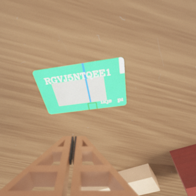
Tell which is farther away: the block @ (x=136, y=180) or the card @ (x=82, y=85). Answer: the block
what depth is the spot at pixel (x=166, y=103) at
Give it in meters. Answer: approximately 0.182 meters
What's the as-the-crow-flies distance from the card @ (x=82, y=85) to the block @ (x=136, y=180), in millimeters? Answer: approximately 155 millimeters
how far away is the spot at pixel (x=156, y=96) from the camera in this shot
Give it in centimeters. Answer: approximately 17.6 centimeters
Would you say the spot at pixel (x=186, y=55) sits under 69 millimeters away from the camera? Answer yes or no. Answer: no
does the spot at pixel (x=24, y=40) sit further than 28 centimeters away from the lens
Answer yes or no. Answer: no
